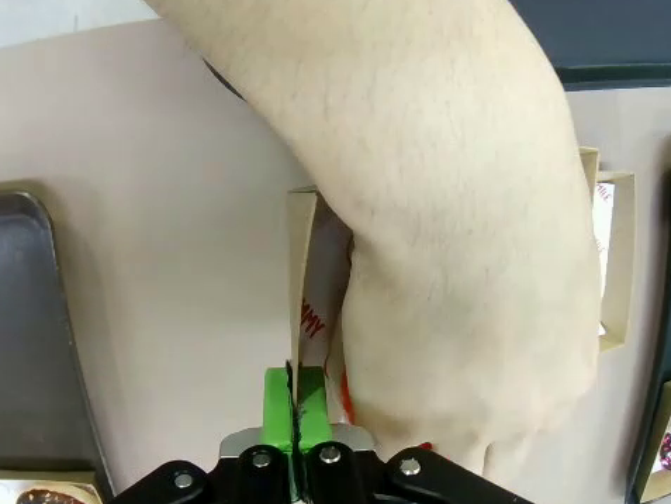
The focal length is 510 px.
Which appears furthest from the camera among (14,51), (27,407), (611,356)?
(611,356)

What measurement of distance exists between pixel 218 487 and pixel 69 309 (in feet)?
0.969

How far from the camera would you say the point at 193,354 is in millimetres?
357

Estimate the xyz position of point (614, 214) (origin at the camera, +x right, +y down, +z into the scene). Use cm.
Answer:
(22.6, -2.9, 37.1)

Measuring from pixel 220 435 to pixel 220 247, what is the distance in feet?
0.495

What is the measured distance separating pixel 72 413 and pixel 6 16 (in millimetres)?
306

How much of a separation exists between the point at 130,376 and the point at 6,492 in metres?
0.159

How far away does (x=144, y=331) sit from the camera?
0.349m

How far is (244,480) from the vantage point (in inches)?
3.67

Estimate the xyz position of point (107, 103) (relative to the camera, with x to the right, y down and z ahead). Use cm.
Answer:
(-15.3, -10.0, 31.2)

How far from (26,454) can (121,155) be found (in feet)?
0.876

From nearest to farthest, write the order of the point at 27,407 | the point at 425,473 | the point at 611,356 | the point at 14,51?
1. the point at 425,473
2. the point at 14,51
3. the point at 27,407
4. the point at 611,356

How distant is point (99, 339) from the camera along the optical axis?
345mm

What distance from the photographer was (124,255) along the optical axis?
335 millimetres

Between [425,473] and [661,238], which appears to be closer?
[425,473]

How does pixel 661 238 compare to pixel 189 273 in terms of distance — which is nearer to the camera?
pixel 189 273

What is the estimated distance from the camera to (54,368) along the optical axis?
342mm

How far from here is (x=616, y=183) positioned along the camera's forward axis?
1.198 ft

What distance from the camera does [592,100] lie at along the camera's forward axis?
352mm

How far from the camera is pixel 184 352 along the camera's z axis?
1.168ft

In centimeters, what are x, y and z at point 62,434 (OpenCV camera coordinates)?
(-21.9, 15.0, 35.4)

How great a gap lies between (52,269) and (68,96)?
12.3 cm

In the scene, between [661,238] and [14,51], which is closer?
[14,51]
